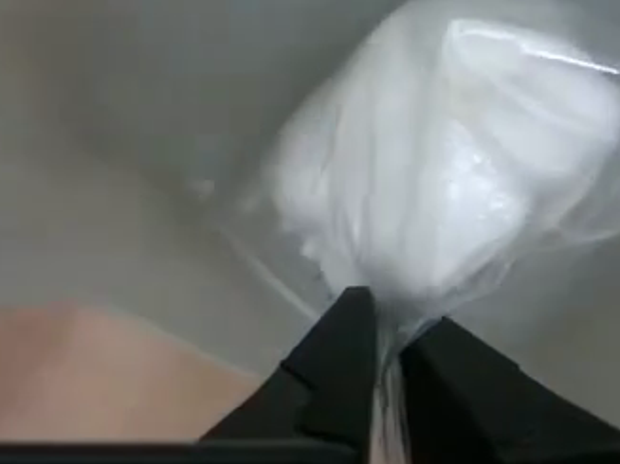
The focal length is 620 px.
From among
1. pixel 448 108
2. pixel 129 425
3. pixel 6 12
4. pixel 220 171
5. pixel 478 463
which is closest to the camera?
pixel 478 463

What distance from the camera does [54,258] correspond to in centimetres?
17.1

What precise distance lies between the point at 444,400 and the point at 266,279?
0.370 ft

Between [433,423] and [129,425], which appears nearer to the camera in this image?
[433,423]

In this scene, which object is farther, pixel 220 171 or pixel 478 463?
pixel 220 171

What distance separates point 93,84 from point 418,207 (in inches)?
3.50

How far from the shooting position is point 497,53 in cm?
12.4

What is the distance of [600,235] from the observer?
19.4 cm

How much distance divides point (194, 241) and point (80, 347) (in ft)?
0.16

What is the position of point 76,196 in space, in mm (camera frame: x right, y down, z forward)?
(-62, -10, 164)

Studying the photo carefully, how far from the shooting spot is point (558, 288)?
205mm

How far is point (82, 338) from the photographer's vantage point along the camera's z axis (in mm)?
184

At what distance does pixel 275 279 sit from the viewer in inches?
7.14

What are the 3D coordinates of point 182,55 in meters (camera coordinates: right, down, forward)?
(-0.031, -0.043, 0.149)

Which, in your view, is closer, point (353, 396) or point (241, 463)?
point (241, 463)

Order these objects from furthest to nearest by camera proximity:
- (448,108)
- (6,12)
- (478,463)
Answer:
(6,12), (448,108), (478,463)

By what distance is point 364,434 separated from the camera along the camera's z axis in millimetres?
63

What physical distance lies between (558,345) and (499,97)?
0.413 feet

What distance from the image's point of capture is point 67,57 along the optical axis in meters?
0.15

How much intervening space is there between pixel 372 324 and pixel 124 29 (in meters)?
0.10

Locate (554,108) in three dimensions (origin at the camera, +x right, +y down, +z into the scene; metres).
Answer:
(0.051, -0.026, 0.125)

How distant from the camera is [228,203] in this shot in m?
0.17

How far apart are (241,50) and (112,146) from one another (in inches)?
1.65
